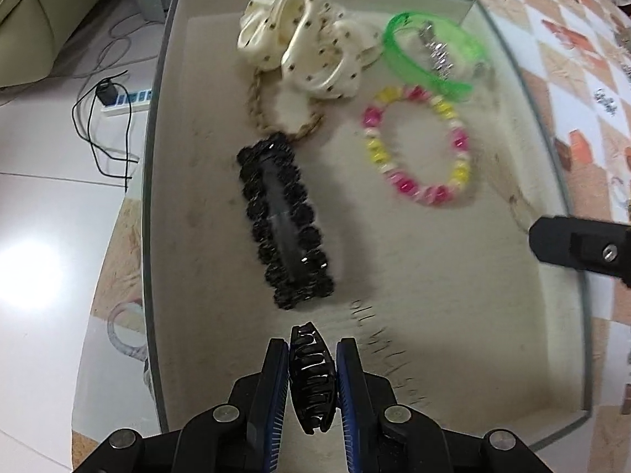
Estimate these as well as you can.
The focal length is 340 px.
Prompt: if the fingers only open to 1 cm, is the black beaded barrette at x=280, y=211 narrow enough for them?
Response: no

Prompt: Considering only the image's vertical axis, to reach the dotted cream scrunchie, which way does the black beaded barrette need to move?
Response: up

